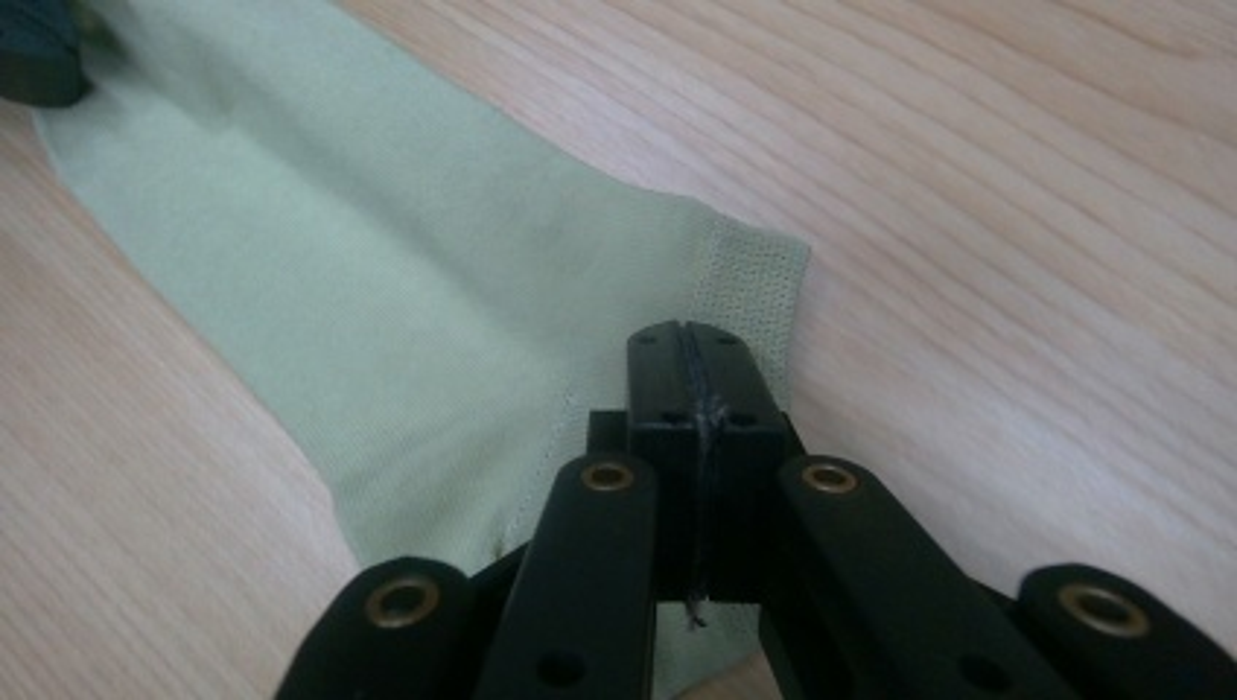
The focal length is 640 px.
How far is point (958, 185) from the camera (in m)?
0.123
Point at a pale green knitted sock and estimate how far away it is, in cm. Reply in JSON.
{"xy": [418, 272], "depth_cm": 12.6}
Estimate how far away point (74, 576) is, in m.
0.115
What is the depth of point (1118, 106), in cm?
12.5
